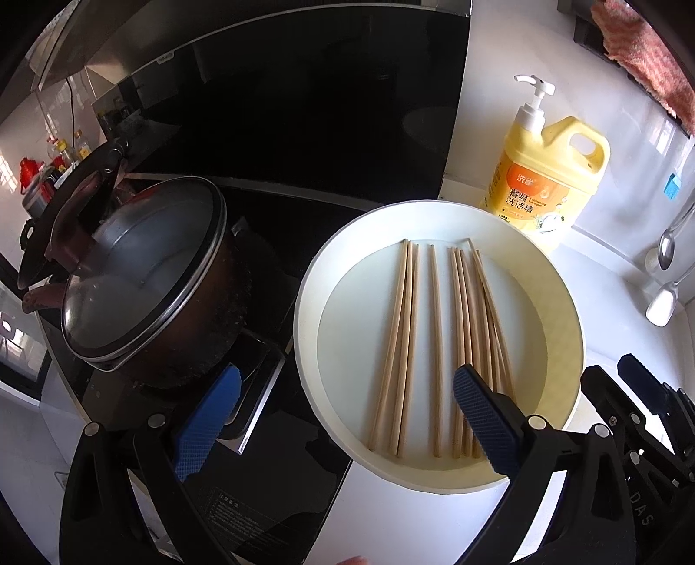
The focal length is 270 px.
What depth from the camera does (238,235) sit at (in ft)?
1.001

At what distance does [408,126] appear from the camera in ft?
0.857

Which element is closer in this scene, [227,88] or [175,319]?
[175,319]

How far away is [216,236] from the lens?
0.161 metres

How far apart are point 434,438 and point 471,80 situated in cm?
41.3

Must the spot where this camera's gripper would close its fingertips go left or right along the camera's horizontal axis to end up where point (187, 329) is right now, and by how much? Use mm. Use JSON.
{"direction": "left", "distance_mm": 108}

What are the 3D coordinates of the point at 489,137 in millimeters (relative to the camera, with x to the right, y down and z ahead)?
(201, -217, 293)

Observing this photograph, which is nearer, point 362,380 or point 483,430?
point 483,430

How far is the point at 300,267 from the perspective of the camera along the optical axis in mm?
331

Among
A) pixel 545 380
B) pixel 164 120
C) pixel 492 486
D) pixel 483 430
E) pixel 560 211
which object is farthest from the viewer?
pixel 164 120

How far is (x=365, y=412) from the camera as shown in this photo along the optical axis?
0.727 feet

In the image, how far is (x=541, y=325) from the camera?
0.255 meters

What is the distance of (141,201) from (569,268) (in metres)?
0.583

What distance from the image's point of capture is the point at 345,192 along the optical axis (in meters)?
0.384

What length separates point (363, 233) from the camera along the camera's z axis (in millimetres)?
281

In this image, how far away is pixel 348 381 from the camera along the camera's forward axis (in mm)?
237

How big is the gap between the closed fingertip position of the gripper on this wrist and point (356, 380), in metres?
0.118

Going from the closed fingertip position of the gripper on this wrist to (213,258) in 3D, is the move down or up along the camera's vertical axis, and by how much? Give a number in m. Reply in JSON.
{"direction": "up", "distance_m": 0.056}

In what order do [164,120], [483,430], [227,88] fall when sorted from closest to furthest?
1. [483,430]
2. [227,88]
3. [164,120]

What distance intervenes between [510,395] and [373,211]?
9.38 inches

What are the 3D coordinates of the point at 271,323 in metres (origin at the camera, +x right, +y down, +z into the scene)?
(-0.073, 0.031, 0.249)

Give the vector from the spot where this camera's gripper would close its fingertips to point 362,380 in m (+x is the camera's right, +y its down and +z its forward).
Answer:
(0.014, 0.049, 0.107)

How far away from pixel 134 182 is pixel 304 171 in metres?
0.582

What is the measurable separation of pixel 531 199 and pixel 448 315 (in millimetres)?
182

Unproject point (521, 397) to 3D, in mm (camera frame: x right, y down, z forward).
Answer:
(180, 111, 216)

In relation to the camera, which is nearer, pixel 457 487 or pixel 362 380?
pixel 457 487

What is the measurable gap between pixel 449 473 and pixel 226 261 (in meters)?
0.253
